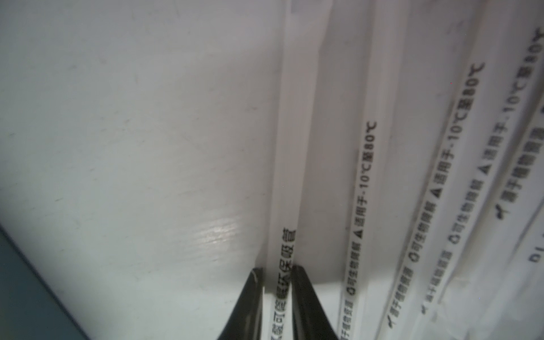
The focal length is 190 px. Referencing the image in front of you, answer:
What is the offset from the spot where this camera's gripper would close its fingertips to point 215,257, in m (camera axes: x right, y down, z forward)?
(-0.027, -0.012, -0.005)

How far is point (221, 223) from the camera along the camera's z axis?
0.085 m

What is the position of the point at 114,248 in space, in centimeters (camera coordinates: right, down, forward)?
(-7.5, 3.5, 9.0)

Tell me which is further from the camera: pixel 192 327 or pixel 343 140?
pixel 192 327

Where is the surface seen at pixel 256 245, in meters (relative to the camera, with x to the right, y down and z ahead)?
(-0.007, 0.033, 0.088)

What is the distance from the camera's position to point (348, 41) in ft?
0.209

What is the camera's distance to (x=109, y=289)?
98mm

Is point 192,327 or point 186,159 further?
point 192,327

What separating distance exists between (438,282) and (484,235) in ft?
0.092

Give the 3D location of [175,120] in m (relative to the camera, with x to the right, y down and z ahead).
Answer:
(-0.037, -0.017, 0.073)

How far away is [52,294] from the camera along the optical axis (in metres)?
0.099

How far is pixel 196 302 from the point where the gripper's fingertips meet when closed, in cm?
4.2

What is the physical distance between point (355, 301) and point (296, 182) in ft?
0.218

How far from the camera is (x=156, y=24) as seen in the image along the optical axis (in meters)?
0.064

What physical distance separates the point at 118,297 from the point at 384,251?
13.4 cm

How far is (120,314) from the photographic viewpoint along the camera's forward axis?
0.102 metres

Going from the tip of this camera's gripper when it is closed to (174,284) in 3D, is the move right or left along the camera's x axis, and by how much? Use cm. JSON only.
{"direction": "left", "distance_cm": 4.9}

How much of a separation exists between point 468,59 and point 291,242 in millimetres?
89

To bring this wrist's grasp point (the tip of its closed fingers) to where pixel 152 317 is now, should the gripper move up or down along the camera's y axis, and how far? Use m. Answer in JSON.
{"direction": "down", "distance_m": 0.024}

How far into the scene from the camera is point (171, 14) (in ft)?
0.207

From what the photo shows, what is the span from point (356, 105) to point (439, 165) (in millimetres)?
40

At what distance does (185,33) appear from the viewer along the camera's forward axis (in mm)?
65

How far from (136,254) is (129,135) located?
5.4cm

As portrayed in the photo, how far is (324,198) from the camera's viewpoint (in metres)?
0.080
